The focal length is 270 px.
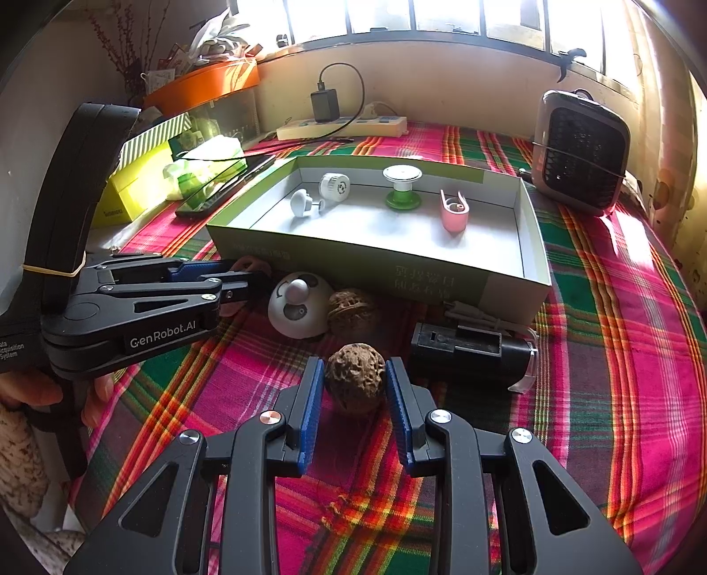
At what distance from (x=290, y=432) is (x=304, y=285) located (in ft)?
0.29

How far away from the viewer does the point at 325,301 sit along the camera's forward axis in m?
0.15

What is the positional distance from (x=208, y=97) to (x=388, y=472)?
615 millimetres

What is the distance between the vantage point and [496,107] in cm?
38.6

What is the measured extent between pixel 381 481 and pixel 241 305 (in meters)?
0.14

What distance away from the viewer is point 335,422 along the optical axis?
121 mm

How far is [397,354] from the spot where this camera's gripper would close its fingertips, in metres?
0.03

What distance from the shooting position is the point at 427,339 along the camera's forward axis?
0.408 ft

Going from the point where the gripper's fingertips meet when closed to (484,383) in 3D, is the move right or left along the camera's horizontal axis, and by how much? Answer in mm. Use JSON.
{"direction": "right", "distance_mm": 64}

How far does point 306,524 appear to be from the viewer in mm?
87

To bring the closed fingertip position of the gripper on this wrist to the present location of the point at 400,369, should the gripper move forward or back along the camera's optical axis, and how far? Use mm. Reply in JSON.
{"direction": "back", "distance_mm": 23}

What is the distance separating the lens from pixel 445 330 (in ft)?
0.42

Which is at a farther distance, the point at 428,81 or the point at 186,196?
the point at 428,81

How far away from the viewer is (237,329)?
165mm

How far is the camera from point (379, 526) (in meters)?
0.08

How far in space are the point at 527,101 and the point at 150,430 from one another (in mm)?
699

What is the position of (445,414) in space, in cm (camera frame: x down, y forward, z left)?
(3.8, 7.8, -3.0)

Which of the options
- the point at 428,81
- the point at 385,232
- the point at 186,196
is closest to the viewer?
the point at 385,232

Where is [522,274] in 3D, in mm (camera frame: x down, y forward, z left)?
(-16, 166, -122)

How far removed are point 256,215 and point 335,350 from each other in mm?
163

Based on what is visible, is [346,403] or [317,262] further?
[317,262]

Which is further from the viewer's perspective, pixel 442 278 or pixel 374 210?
pixel 374 210

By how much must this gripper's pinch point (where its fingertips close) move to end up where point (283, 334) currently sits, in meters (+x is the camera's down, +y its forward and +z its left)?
(-0.016, 0.017, 0.038)

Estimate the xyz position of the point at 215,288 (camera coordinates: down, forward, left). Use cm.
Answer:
(-0.4, 12.1, 6.6)

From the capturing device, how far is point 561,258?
175 mm

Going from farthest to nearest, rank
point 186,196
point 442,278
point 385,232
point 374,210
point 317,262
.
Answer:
point 186,196 → point 374,210 → point 385,232 → point 317,262 → point 442,278

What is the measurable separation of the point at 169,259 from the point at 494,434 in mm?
203
